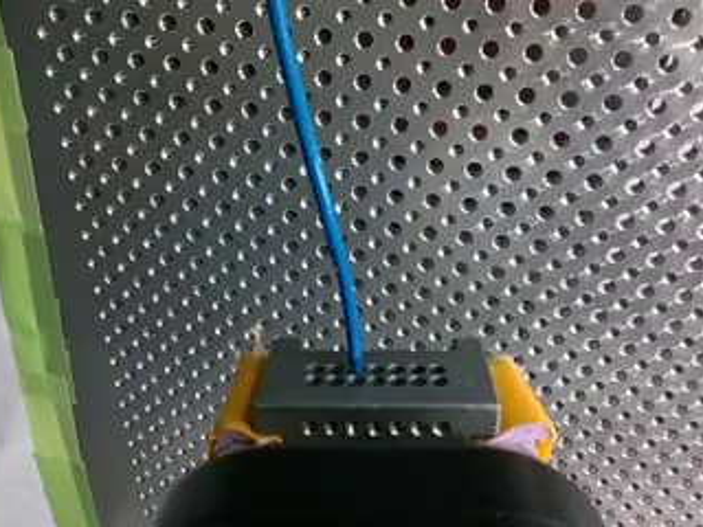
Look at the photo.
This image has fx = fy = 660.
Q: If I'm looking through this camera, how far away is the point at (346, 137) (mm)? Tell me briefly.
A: Along the camera's viewing axis, the point at (346, 137) is 354 millimetres out.
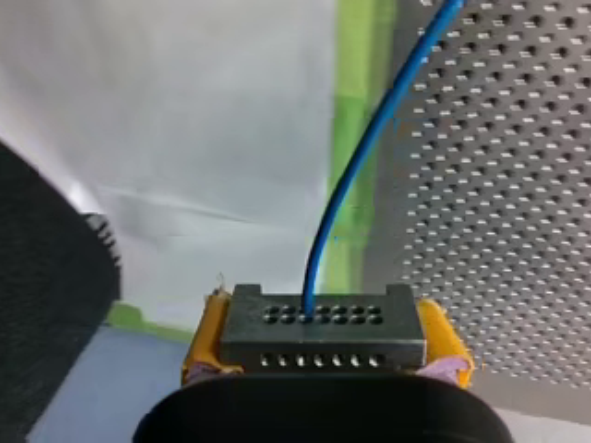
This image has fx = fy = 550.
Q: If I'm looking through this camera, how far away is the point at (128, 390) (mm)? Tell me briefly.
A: Along the camera's viewing axis, the point at (128, 390) is 838 millimetres out.
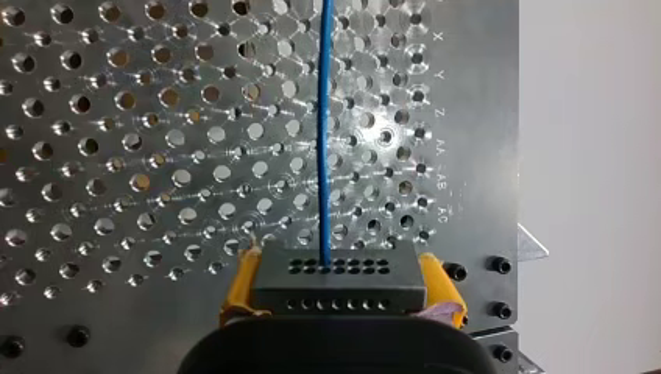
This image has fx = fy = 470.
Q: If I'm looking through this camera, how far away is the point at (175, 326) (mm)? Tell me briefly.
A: Along the camera's viewing axis, the point at (175, 326) is 253 millimetres out.
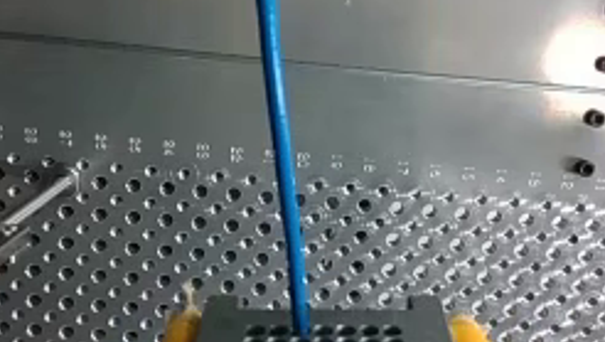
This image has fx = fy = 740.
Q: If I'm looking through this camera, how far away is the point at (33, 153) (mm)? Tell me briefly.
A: Along the camera's viewing axis, the point at (33, 153) is 442 millimetres out.
